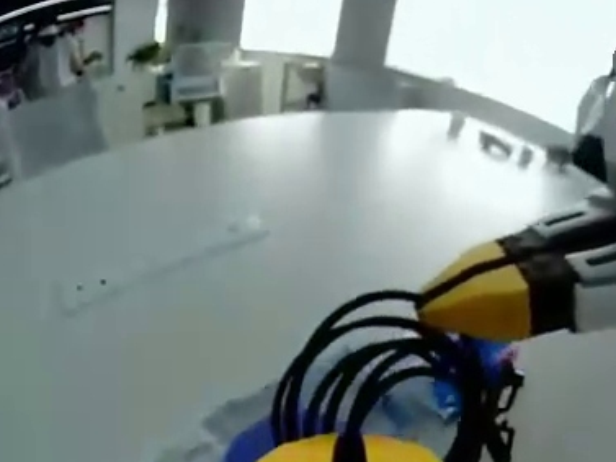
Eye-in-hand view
> Let me check the distance from pixel [584, 178] to pixel [374, 217]. I need it in millimetres.
1245
> Does pixel [209, 20] or pixel [584, 178] sit farther from the camera?
pixel [209, 20]
> For pixel [448, 28] and pixel [56, 364], whose distance to the camera is larger?
pixel [448, 28]
> How far into the scene is pixel [309, 129], counting from the camera in millimetres?
987
> Is it pixel [374, 217] or pixel [422, 85] that's farther from the camera?
pixel [422, 85]
